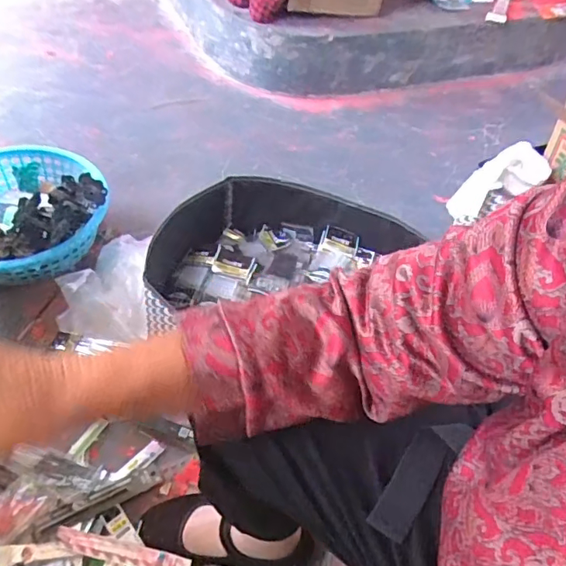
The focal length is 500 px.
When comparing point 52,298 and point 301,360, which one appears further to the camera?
point 52,298

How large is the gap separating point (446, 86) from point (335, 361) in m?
1.553

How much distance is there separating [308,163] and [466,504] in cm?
110.1

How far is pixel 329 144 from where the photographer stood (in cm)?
133.0

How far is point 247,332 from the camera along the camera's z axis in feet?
0.951

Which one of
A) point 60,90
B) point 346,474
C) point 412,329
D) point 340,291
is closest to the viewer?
point 412,329

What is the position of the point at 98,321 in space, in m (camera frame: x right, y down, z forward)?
(-0.307, 0.064, 0.855)

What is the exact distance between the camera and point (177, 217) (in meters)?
0.889

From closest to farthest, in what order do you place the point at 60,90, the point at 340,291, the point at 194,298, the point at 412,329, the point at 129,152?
1. the point at 412,329
2. the point at 340,291
3. the point at 194,298
4. the point at 129,152
5. the point at 60,90

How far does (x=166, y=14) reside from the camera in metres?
1.674

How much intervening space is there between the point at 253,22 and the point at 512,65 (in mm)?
956

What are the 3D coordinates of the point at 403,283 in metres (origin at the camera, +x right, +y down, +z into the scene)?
(0.069, 0.000, 0.284)

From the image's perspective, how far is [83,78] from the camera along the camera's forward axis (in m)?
1.426

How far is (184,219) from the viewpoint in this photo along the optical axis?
0.897m

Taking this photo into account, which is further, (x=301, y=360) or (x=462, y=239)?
(x=301, y=360)

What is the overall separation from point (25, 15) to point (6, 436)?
1775 mm

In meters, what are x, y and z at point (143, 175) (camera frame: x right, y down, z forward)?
(-0.327, -0.252, 1.198)

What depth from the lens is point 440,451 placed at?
35.5cm

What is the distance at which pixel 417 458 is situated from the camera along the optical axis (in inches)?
14.11

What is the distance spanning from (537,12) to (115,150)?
5.229 ft

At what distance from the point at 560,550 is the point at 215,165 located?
44.20 inches

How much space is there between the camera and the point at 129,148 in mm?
1234
